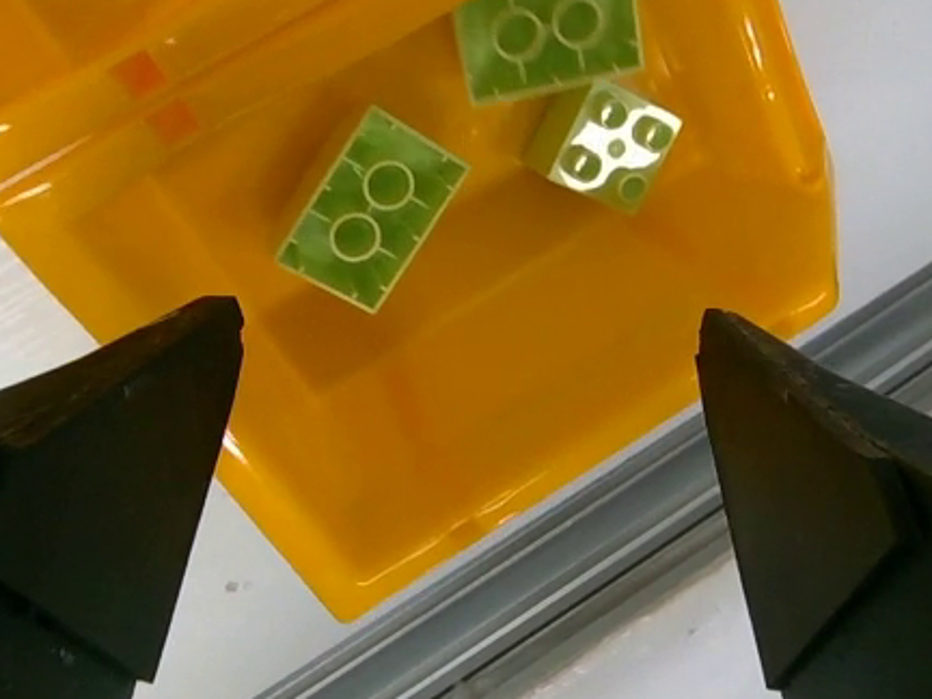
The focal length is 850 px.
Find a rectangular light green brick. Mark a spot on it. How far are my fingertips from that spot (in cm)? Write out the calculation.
Where the fingertips would meet: at (463, 325), depth ≈ 14.9 cm
Rectangular light green brick: at (391, 184), depth ≈ 21.9 cm
Ahead = object depth − fingertip depth = 21.9 − 14.9 = 7.0 cm
Right of the fingertips ≈ -2.2 cm
Down from the fingertips ≈ -2.8 cm
Total distance = √(ahead² + right² + down²) = √(7.0² + (-2.2)² + (-2.8)²) = 7.9 cm
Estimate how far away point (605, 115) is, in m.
0.231
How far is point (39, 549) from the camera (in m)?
0.087
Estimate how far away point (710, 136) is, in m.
0.251
